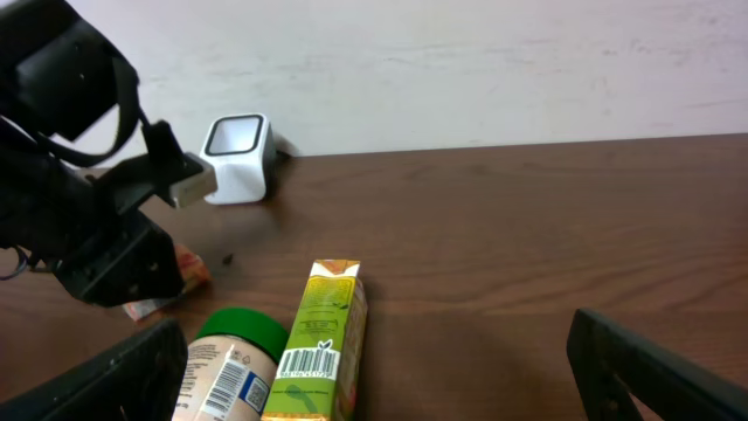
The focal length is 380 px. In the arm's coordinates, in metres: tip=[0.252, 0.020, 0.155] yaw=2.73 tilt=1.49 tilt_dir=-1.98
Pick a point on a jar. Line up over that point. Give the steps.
Jar: at (237, 346)
Spot straight below the gripper: below the image
Error right in the image ≈ -0.089 m
Error up in the image ≈ 0.090 m
Image right, in the arm's axes = (cos(yaw), sin(yaw)) = (cos(2.73), sin(2.73)) = (-0.916, 0.400)
Image up, in the arm's axes = (-sin(yaw), cos(yaw)) = (-0.400, -0.916)
Move = error right × image right + error up × image up = -0.089 × (-0.916, 0.400) + 0.090 × (-0.400, -0.916) = (0.046, -0.118) m
Target = tip + move = (0.252, 0.020) + (0.046, -0.118) = (0.298, -0.098) m
Distance to move = √(0.046² + (-0.118)²) = 0.127 m
Lined up already (within 0.02 m)? 0.127 ≥ 0.02, so no
